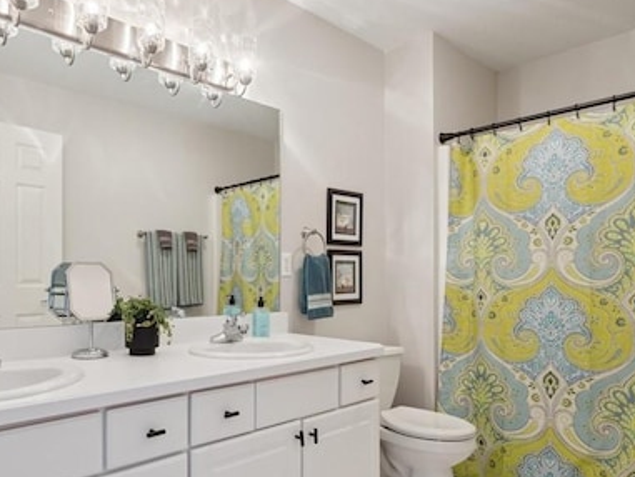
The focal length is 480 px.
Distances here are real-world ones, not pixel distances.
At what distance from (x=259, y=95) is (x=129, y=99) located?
2.25 feet

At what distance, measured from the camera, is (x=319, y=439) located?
1.68 metres

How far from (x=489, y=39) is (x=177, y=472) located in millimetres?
2905

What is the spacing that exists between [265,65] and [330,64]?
0.50 m

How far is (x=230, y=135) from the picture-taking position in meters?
2.19

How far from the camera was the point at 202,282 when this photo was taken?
2001 mm

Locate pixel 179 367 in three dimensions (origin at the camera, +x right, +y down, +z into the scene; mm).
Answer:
(-424, 395, 1392)

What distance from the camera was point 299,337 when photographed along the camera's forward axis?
2178 mm

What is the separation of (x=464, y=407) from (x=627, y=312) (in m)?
0.88

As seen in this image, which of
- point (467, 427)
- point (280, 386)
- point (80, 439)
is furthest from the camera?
point (467, 427)

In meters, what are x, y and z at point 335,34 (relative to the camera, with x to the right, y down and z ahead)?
(0.07, -1.11, 2.80)

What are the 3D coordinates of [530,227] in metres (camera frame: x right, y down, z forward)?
(1.03, -0.04, 2.65)

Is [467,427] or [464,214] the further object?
[464,214]

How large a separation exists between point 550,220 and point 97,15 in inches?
87.5

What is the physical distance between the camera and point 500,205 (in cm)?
274

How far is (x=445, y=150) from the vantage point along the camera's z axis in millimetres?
2924

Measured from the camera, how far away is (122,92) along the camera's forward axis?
1779mm

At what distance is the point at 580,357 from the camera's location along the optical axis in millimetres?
2481

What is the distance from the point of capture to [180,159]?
197 cm

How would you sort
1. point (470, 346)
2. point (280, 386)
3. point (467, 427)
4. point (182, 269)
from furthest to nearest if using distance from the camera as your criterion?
point (470, 346), point (467, 427), point (182, 269), point (280, 386)

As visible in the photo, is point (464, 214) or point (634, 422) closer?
point (634, 422)

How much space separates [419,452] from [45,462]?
1.69 metres
